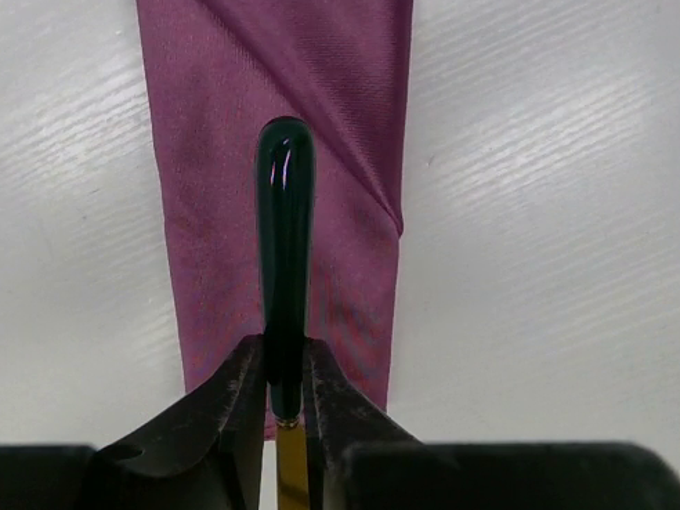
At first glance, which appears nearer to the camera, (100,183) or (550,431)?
(100,183)

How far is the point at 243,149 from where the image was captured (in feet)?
0.586

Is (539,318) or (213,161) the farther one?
(539,318)

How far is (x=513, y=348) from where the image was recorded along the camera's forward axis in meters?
0.233

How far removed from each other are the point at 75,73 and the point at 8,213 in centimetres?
5.9

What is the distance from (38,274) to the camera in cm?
20.5

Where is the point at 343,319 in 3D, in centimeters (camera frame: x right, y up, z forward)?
(0.1, -2.5, 20.4)

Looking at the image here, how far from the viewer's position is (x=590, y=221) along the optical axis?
0.216 metres

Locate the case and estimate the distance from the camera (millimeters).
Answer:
(277,71), 167 millimeters

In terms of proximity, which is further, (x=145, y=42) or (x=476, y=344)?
(x=476, y=344)

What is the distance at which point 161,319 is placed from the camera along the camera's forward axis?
21.6cm

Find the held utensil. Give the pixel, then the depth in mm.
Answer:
[284, 225], 129 mm

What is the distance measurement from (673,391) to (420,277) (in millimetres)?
133

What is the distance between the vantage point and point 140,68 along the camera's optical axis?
183 millimetres

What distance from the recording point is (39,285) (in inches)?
8.12

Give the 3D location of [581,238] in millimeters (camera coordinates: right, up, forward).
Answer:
(94, 6, 218)

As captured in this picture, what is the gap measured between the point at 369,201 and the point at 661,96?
0.363 ft

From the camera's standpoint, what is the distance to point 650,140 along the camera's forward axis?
206 mm

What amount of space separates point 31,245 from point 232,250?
81 millimetres
